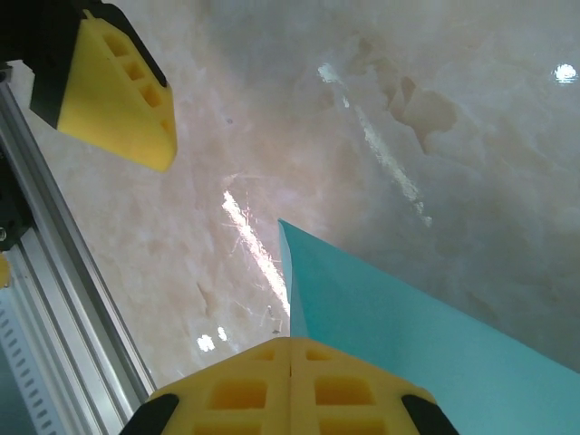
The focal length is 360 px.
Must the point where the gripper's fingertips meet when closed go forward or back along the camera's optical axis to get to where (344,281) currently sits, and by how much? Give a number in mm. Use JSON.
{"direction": "forward", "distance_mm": 126}

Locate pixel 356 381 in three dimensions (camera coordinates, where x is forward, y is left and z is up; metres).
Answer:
(0.070, -0.013, -0.032)

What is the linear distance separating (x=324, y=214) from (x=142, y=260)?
0.156m

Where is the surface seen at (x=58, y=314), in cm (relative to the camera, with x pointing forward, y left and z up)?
(31.7, 20.9, -8.3)

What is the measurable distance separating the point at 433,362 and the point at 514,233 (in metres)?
0.084

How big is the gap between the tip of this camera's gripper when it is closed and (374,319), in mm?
130

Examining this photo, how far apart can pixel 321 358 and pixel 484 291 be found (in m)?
0.152

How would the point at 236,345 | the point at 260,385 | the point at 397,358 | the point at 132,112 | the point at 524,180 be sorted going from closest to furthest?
the point at 260,385, the point at 132,112, the point at 524,180, the point at 397,358, the point at 236,345

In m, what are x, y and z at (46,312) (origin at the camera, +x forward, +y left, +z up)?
(0.322, 0.223, -0.083)

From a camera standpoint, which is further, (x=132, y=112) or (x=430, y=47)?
(x=430, y=47)

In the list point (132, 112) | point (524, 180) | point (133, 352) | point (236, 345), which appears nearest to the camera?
point (132, 112)

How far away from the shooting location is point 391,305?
0.210 metres

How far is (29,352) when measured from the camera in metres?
0.333

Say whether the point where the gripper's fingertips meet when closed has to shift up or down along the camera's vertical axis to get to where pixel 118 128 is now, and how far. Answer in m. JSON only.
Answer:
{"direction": "up", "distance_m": 0.075}

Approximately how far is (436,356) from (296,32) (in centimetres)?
21.5

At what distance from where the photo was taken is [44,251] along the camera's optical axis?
32.2 centimetres

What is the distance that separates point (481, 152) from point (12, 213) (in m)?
0.383

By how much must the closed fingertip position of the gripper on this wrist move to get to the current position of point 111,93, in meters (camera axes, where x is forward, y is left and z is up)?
(0.049, 0.073, 0.087)

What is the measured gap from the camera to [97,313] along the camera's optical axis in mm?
305

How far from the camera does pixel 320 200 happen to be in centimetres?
22.7

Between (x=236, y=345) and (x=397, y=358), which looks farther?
(x=236, y=345)

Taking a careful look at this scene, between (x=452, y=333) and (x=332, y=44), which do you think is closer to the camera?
(x=452, y=333)

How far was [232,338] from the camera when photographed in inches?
10.07

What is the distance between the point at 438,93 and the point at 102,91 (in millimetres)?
169

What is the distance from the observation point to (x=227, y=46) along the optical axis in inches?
9.76

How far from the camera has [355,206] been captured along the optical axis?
21.9cm

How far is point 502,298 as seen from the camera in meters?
0.191
